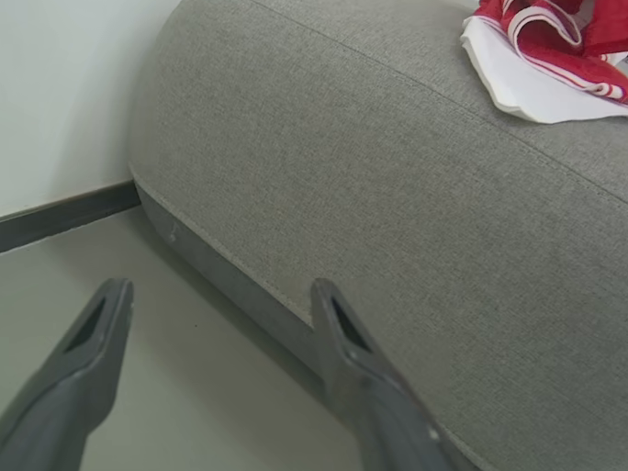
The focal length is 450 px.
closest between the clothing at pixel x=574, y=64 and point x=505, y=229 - Point x=505, y=229.
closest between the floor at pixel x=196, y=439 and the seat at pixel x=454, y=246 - The seat.
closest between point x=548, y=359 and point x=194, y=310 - Point x=548, y=359.
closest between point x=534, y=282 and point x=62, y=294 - Point x=534, y=282.
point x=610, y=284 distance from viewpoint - 12.3 inches.
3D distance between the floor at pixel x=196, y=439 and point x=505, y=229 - 12.3 inches.
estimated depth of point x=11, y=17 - 13.1 inches.
